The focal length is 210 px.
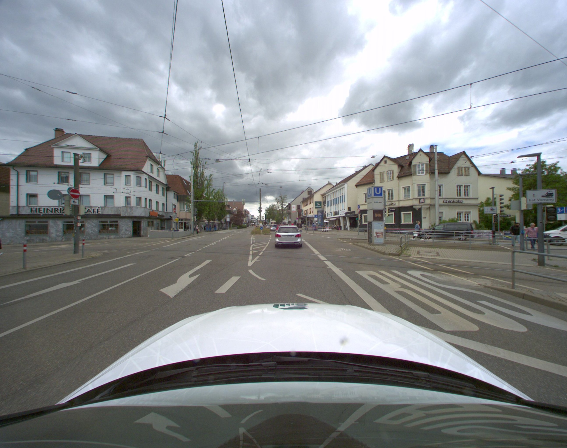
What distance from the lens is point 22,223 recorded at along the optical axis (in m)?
27.1

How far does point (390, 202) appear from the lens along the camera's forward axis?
34.4 meters

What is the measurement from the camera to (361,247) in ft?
44.4

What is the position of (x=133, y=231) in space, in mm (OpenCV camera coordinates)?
(-25579, 1485, 35358)

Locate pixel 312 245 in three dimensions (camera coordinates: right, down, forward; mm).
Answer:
(1883, 1626, 15694)

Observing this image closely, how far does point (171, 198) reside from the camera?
41920 millimetres

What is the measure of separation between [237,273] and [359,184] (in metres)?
36.5

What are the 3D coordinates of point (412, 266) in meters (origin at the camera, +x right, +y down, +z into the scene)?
(4.59, 1.59, 7.82)

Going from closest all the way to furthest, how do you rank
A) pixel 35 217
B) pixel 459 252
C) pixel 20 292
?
pixel 20 292
pixel 459 252
pixel 35 217

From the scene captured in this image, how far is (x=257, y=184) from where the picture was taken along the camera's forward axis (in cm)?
2082

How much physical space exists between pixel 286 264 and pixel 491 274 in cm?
656

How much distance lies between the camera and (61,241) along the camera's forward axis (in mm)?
27896

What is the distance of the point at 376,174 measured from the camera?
36.5 metres

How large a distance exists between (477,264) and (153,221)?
39.9m

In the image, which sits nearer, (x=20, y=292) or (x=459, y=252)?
(x=20, y=292)

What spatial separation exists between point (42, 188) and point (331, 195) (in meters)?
51.4

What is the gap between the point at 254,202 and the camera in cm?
3779

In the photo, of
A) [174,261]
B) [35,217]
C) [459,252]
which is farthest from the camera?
[35,217]

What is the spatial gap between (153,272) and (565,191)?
46.6m

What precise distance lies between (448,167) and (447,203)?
18.2ft

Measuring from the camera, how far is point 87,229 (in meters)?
28.6

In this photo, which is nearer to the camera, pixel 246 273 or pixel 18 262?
pixel 246 273
